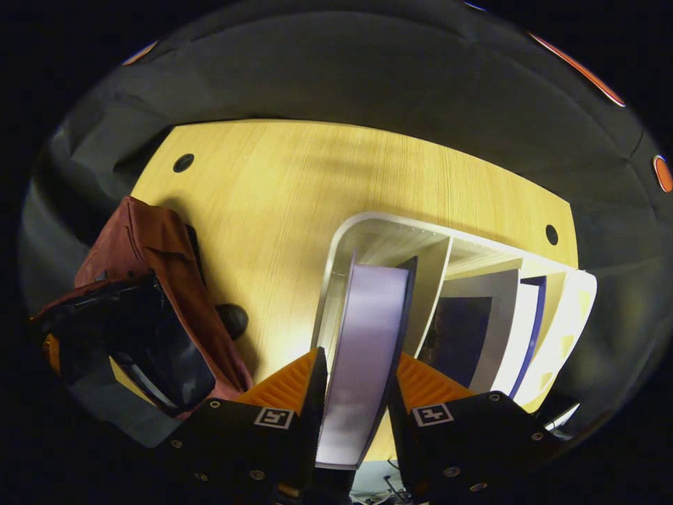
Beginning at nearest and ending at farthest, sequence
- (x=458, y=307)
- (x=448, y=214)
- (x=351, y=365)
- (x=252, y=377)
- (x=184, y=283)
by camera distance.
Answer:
(x=351, y=365) < (x=458, y=307) < (x=184, y=283) < (x=252, y=377) < (x=448, y=214)

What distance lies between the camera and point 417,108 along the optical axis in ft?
0.85

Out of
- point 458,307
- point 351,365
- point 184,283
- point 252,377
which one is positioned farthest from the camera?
point 252,377

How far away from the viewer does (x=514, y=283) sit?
3.90 inches

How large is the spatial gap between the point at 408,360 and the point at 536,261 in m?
0.16

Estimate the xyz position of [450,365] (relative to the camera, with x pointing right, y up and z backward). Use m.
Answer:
(0.086, -0.098, -0.137)

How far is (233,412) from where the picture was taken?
0.06m

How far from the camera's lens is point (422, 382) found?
0.09 metres

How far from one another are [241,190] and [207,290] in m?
0.20

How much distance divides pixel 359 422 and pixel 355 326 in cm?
7.8

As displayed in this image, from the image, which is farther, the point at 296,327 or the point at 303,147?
the point at 303,147

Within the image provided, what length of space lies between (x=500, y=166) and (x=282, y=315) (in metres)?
0.53

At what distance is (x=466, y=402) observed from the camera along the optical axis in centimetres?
6.2

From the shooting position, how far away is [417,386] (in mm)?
90

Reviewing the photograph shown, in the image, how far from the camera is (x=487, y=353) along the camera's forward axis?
0.10 metres

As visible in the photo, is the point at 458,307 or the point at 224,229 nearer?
the point at 458,307

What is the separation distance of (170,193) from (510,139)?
0.63 meters

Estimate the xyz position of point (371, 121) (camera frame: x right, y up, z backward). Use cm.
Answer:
(6.0, 26.9, -34.4)

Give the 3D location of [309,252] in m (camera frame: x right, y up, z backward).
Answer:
(-0.040, 0.001, -0.333)

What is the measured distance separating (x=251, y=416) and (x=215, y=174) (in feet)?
1.41

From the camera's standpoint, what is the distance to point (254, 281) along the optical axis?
32.4cm

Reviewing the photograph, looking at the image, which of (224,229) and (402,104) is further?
(224,229)

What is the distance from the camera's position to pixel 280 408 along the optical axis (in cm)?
7.5
